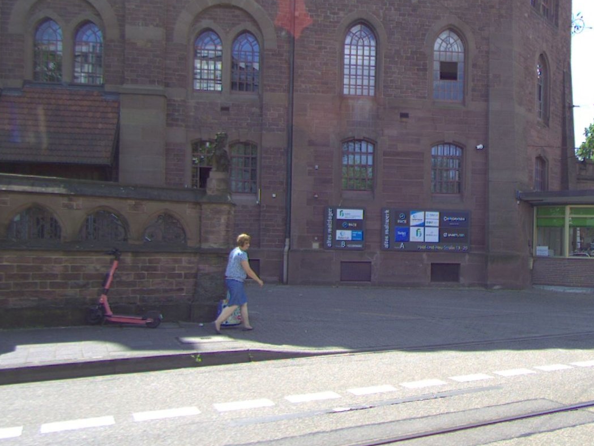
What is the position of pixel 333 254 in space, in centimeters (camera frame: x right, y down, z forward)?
(121, 98, 1829)

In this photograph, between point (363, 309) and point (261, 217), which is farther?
point (261, 217)

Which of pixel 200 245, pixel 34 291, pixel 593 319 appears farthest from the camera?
pixel 593 319

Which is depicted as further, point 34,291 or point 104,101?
point 104,101

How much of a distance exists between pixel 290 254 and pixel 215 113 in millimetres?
5042

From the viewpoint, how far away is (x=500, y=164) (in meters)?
17.8

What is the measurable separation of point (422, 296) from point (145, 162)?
9683 mm

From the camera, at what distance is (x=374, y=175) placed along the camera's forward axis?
18370 mm

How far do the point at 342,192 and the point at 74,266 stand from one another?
1015cm

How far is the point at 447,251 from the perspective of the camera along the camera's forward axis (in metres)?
18.1

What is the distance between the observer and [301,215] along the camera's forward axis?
18421mm

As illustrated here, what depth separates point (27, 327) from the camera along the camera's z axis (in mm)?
9041

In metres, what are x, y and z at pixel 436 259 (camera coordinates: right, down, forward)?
(4.69, 1.19, 18.29)

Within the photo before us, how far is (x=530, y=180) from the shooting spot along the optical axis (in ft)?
64.2

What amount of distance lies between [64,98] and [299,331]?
1304 cm

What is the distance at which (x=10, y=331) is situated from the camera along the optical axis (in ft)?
29.0

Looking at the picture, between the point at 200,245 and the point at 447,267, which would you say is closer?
the point at 200,245

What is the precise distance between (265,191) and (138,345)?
11.2 metres

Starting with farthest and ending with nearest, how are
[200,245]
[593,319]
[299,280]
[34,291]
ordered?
[299,280], [593,319], [200,245], [34,291]

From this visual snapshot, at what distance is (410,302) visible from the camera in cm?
1355

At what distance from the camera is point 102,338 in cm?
839

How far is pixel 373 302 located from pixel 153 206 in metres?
5.71

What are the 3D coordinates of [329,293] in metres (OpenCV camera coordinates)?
(0.88, 1.79, 14.87)
